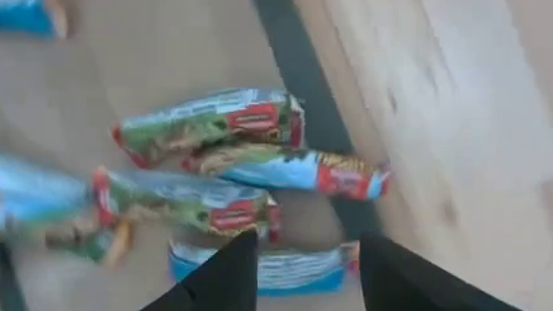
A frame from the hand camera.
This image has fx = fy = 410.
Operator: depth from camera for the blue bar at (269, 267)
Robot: About 249 millimeters
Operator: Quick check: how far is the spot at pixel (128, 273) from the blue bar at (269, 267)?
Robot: About 113 millimeters
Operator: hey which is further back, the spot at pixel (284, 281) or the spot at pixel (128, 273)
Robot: The spot at pixel (128, 273)
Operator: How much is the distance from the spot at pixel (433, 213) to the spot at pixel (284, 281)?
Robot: About 102 millimeters
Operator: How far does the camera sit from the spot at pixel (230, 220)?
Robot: About 258 millimeters
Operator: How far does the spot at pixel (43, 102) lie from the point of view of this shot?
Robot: About 308 millimeters
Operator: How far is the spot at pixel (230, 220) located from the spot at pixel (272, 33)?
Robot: About 126 millimeters
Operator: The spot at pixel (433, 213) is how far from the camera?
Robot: About 257 millimeters
